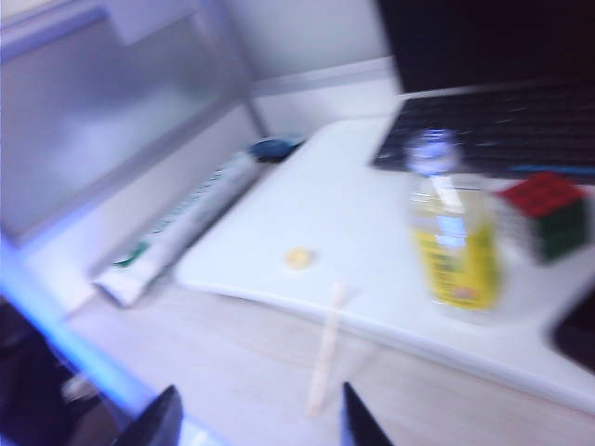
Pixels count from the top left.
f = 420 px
Prompt: Which is farther away in this picture, the point at column 410, row 316 or the point at column 124, row 99?
Response: The point at column 124, row 99 sits farther back.

Prompt: Which is at a greater distance from the camera, the point at column 437, row 77 or the point at column 159, row 60?
Response: The farther one is the point at column 159, row 60.

Prompt: Tell me how far into the scene the point at column 93, row 243 sits, measured from the camera. (in centimetres) A rough figure will do.
Response: Looks like 79 centimetres.

Prompt: How far does the point at column 93, row 243 sit from the point at column 80, row 235? (in centimetres) A rough figure will do.
Response: About 3 centimetres, straight-line.

